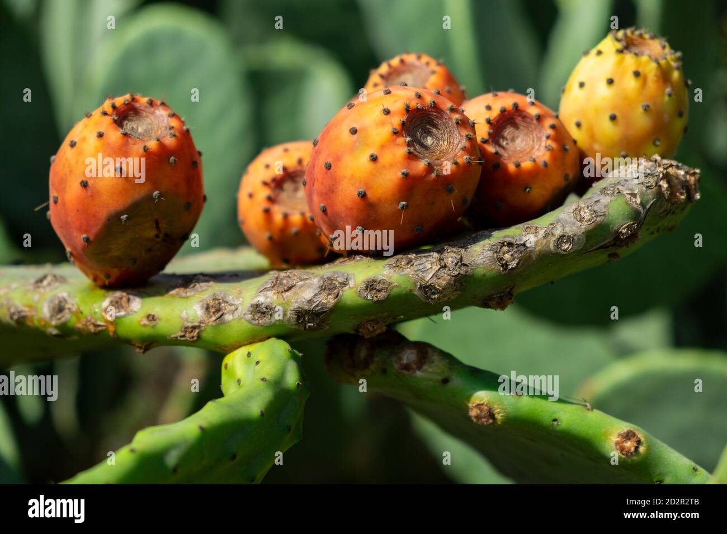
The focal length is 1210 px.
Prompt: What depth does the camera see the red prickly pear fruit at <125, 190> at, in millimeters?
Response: Roughly 420mm from the viewpoint.

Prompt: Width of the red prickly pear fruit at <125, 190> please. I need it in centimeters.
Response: Best guess: 5.4cm.

